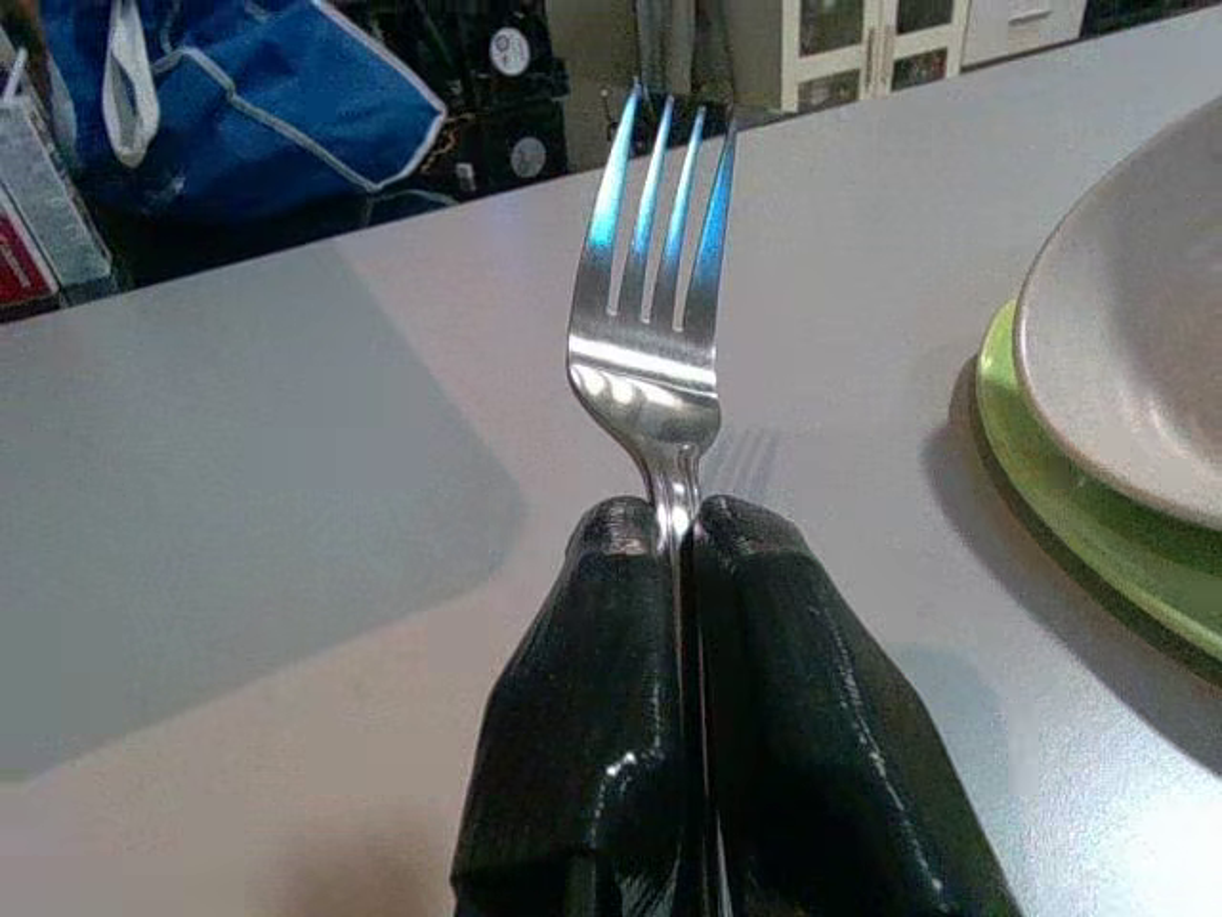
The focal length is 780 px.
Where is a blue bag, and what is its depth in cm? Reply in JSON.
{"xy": [226, 109], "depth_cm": 55.6}
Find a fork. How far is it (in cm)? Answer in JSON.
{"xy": [642, 377], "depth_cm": 12.4}
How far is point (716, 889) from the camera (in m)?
0.072
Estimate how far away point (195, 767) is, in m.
0.196
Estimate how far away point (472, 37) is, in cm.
84.5
